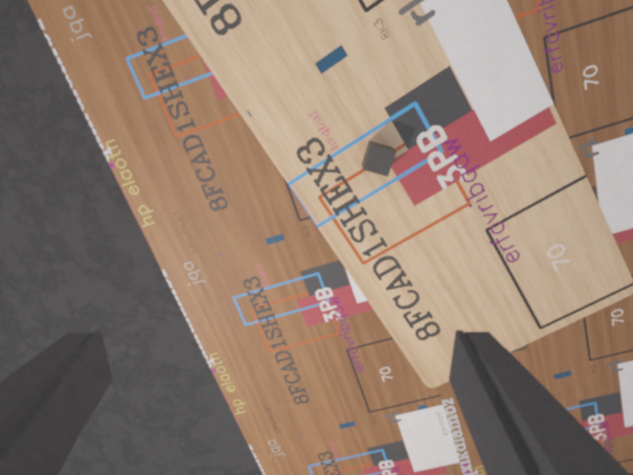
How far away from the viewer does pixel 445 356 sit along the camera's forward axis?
43.3 cm

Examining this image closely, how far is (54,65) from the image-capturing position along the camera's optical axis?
45.76 inches

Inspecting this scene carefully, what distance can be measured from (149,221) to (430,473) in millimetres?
406

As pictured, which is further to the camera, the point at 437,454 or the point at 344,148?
the point at 437,454

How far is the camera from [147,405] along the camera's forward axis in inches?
61.82

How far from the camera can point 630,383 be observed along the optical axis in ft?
1.439

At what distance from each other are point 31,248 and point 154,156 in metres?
1.248

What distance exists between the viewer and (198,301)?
0.420 meters

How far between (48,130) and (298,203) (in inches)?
45.57

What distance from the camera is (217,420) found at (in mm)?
1585

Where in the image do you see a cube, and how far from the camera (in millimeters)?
(378, 158), 344 millimeters

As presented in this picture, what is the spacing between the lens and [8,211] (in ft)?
4.324

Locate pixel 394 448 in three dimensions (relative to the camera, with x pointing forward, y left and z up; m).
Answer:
(0.478, -0.086, -0.230)

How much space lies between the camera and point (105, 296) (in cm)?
141.4

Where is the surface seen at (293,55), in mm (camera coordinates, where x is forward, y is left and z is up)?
(338, 18, 142)

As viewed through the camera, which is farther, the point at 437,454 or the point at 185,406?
the point at 185,406

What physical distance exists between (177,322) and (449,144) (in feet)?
4.183

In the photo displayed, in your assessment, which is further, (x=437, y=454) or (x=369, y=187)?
(x=437, y=454)
